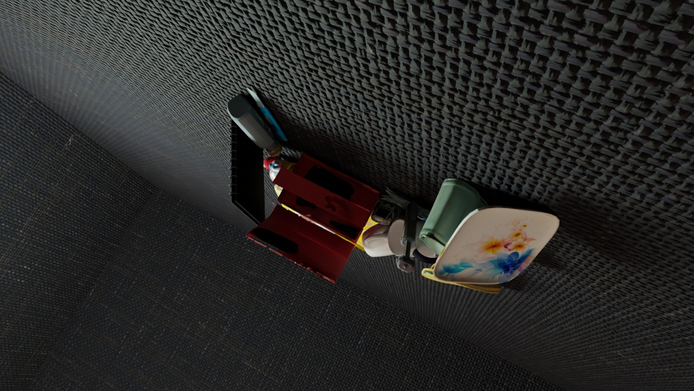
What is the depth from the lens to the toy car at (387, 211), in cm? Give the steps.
Opposite edges: (375, 205), (400, 217)
Real span across the view ~ 6.1 cm
Span in pixels = sqrt((400 - 375)**2 + (217 - 205)**2) = 28 px
Focal length ~ 500 px
Distance = focal length * real span / span in pixels = 500 * 6.1 / 28 = 108.9 cm
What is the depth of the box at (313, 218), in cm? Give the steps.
Opposite edges: (264, 161), (371, 214)
Real span across the view ~ 26.8 cm
Span in pixels = sqrt((371 - 264)**2 + (214 - 161)**2) = 119 px
Distance = focal length * real span / span in pixels = 500 * 26.8 / 119 = 112.6 cm
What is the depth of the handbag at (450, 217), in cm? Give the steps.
Opposite edges: (471, 186), (420, 240)
Real span across the view ~ 13.2 cm
Span in pixels = sqrt((471 - 420)**2 + (240 - 186)**2) = 74 px
Distance = focal length * real span / span in pixels = 500 * 13.2 / 74 = 89.2 cm
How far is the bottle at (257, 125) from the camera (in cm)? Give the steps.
Opposite edges: (230, 99), (278, 153)
Real span across the view ~ 15.5 cm
Span in pixels = sqrt((278 - 230)**2 + (153 - 99)**2) = 72 px
Distance = focal length * real span / span in pixels = 500 * 15.5 / 72 = 107.6 cm
